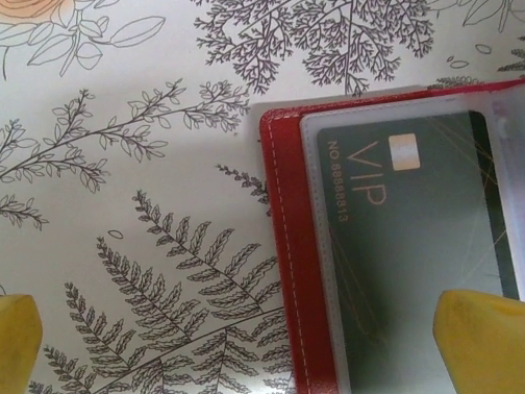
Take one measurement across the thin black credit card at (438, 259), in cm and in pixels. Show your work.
Actual size ≈ 5.4 cm
Edge pixels: (335, 274), (509, 250)
Size in pixels = √((509 − 335)² + (274 − 250)²) = 176 px
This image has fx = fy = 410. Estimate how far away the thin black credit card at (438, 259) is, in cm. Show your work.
Distance = focal length × actual size ÷ size in pixels = 410 × 5.4 ÷ 176 = 12.6 cm
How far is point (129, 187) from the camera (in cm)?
13.6
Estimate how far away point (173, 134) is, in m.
0.14
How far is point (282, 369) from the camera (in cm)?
12.9
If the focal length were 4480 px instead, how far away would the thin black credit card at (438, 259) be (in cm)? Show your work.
Distance = focal length × actual size ÷ size in pixels = 4480 × 5.4 ÷ 176 = 137.5 cm
